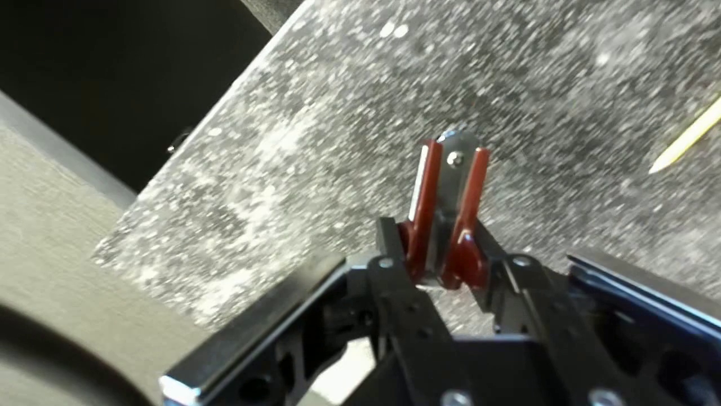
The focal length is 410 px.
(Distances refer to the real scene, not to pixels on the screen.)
Operator: Length of the straight line joining point (436,351) and point (515,81)? A rough figure will do. Reply in plain English.
Robot: In the real scene, point (436,351) and point (515,81) are separated by 191 millimeters, point to point.
Operator: Straight-line distance, point (278,207) to point (184,377)? A rough figure will do. Reply in plain English.
Robot: From point (278,207) to point (184,377) it is 183 millimeters.
Operator: Hey, which is nearer the camera, point (328,99) or point (237,286)? Reply in plain English.
Robot: Of point (328,99) and point (237,286), the one in front from the camera's view is point (328,99).
Operator: between point (560,97) and point (436,351) which is further from camera
Reply in plain English.
Robot: Seen from the camera, of point (560,97) and point (436,351) the further one is point (560,97).
Operator: I'd like to know which is nearer the camera: point (184,377) or point (278,207). Reply in plain English.
Robot: In the depth comparison of point (184,377) and point (278,207), the closer one is point (184,377).
Operator: Depth of point (515,81) from the viewer? A rough figure will do. Reply in plain English.
Robot: The camera sees point (515,81) at a depth of 232 millimeters.
